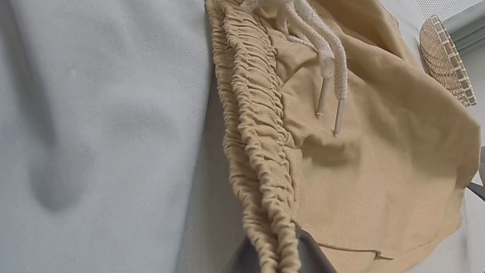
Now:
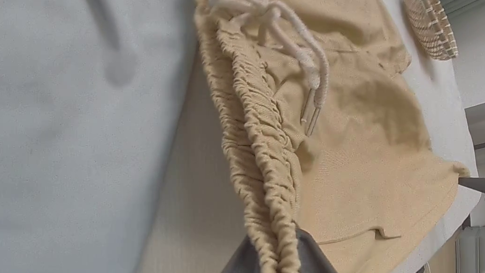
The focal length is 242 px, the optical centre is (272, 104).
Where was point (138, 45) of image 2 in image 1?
[98, 137]
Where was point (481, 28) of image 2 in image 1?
[483, 68]
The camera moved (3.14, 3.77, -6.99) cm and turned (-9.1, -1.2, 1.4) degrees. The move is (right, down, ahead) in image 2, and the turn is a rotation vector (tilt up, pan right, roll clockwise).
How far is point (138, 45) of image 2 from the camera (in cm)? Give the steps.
Same point in image 1: (98, 137)
Lens distortion: too large to triangulate
Estimated depth: about 13.6 cm
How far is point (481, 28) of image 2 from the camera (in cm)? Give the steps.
Same point in image 1: (483, 68)
Lens distortion: too large to triangulate
Estimated depth: about 148.2 cm
